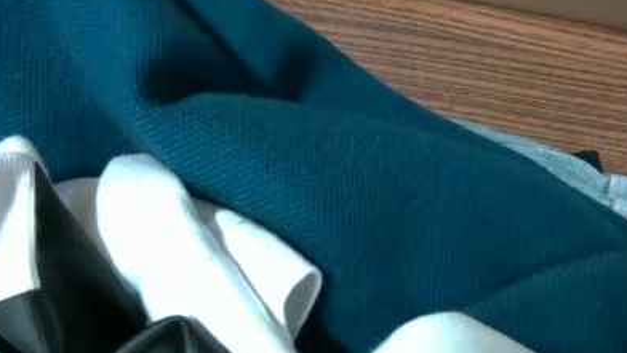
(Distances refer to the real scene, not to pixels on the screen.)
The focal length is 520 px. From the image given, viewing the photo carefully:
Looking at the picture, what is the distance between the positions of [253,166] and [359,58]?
13.5 centimetres

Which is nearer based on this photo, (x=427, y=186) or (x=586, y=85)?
(x=427, y=186)

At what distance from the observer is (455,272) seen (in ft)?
0.308

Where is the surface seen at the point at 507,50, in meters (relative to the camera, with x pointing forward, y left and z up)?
(0.208, -0.080, 0.052)

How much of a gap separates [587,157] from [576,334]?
0.118 m

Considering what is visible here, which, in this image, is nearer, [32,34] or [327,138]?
[327,138]

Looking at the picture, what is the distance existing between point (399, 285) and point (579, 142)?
5.30 inches

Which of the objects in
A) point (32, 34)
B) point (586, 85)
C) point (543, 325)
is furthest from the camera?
point (586, 85)

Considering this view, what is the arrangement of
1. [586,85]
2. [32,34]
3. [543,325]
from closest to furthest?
[543,325]
[32,34]
[586,85]

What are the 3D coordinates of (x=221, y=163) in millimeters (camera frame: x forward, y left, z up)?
(97, 16, 2)

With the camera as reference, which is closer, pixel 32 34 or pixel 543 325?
pixel 543 325

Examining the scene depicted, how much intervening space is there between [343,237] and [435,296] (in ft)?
0.068

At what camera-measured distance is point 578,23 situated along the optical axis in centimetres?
20.5

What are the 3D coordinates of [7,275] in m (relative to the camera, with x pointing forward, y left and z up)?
(0.088, 0.047, -0.016)

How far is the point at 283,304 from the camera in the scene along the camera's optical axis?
87mm

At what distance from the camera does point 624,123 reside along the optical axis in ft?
0.621

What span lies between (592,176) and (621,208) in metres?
0.013

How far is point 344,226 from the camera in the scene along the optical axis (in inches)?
3.68

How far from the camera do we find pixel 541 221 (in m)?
0.097

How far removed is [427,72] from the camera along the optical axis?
0.695ft

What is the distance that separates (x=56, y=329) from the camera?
0.282 ft

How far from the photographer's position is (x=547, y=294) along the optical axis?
0.282ft

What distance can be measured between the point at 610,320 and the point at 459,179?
3.7cm
